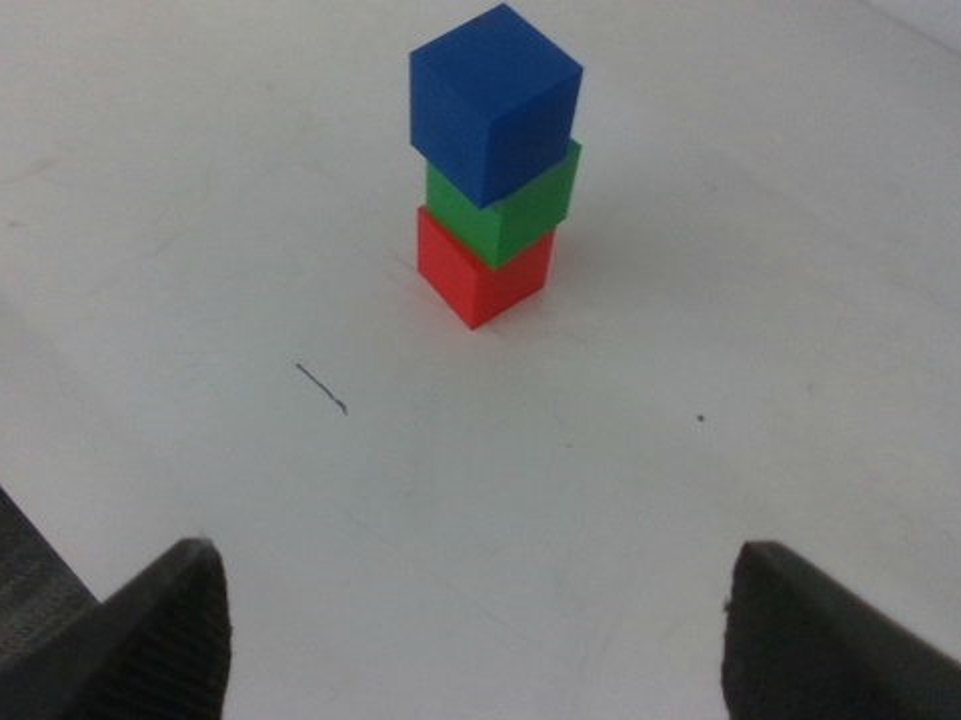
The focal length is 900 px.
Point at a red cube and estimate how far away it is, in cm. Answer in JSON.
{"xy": [481, 291], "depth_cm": 45.1}
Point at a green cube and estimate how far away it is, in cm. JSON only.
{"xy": [499, 229], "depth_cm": 40.7}
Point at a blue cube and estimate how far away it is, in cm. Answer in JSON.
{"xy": [495, 81], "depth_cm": 36.3}
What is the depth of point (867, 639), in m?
0.089
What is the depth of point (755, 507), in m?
0.429
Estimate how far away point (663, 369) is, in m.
0.467
